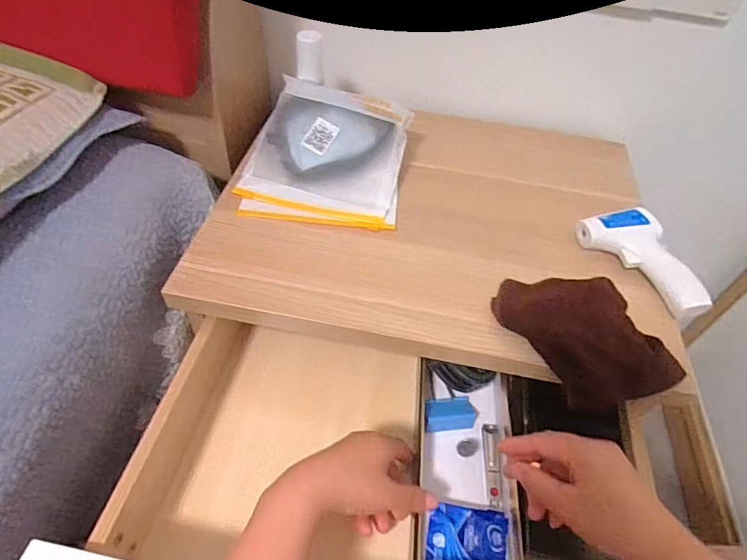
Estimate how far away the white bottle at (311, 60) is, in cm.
58.2
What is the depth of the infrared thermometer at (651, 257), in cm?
50.0
